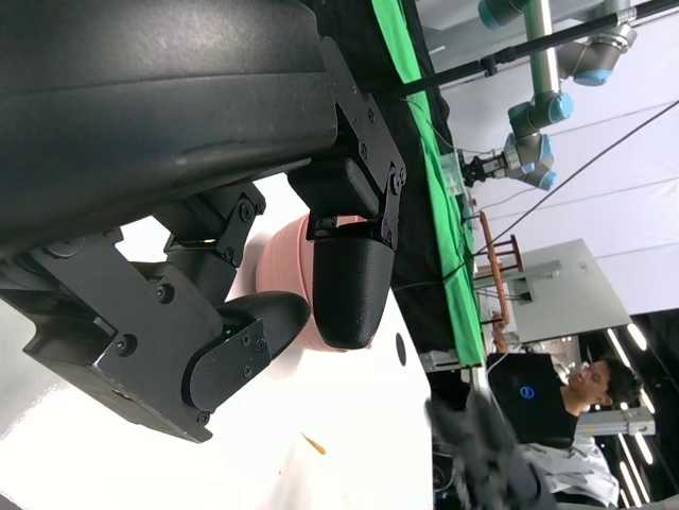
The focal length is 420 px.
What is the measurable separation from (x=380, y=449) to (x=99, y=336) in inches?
20.76

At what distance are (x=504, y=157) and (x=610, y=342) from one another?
3591mm

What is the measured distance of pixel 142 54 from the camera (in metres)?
0.060

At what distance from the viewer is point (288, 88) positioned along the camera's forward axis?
0.285ft

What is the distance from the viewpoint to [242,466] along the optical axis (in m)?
0.281

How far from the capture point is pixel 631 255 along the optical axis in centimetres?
257.4

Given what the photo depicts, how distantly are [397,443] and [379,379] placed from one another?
9.7cm

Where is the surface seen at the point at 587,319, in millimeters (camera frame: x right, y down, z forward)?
(934, 248, 1614)

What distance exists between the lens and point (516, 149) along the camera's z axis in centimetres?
141.6

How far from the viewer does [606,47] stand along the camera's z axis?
5.387 feet

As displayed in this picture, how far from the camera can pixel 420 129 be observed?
103.1 cm

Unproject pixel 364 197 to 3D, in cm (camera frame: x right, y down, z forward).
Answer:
(0.6, -1.9, 13.8)

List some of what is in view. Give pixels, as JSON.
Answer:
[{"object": "person", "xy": [578, 383]}]

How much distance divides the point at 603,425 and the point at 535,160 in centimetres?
209.8

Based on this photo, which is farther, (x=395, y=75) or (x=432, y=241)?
(x=432, y=241)

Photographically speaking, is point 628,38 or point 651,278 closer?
point 628,38

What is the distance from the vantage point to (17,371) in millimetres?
167

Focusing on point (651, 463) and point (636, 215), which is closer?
point (636, 215)
